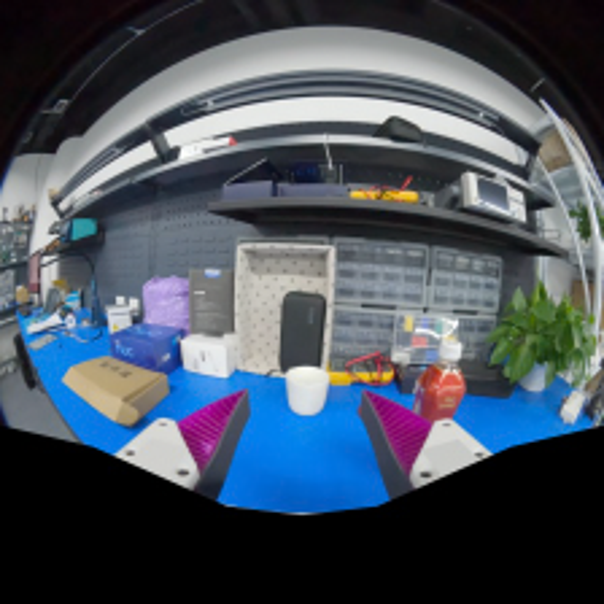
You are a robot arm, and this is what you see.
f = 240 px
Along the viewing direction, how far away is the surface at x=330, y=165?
Roughly 587 millimetres.
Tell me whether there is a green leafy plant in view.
Yes, there is a green leafy plant on the right side.
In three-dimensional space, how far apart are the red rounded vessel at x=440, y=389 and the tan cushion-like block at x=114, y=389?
Roughly 540 millimetres in a straight line.
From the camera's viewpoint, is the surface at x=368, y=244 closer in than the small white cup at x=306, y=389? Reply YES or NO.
NO.
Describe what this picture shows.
A wide-angle view from a gripper with magenta-lined fingers shows a blue work surface holding a white cup, boxes, a bottle of red liquid and a leafy plant, with shelves and storage drawers behind.
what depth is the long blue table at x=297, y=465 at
About 305 millimetres from the camera.
